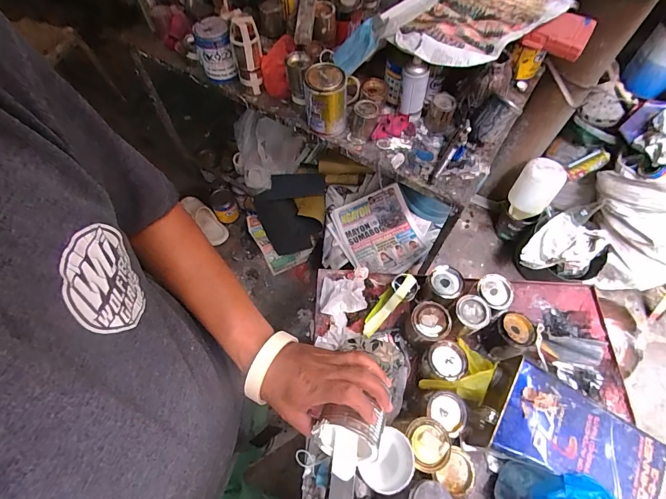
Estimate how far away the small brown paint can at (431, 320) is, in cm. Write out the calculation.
Opposite edges: (404, 323), (451, 323)
Physical span ~ 9.1 cm
Span in the image = 451 - 404 = 47 px
Focal length ~ 360 px
Distance = focal length * physical span / span in the image = 360 * 9.1 / 47 = 69.7 cm
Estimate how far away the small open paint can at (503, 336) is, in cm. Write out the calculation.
Opposite edges: (486, 354), (530, 320)
Physical span ~ 10.9 cm
Span in the image = sqrt((530 - 486)**2 + (354 - 320)**2) = 56 px
Distance = focal length * physical span / span in the image = 360 * 10.9 / 56 = 70.1 cm
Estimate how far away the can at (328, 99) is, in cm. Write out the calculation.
Opposite edges: (326, 61), (326, 136)
Physical span ~ 19.0 cm
Span in the image = 136 - 61 = 75 px
Distance = focal length * physical span / span in the image = 360 * 19.0 / 75 = 91.2 cm
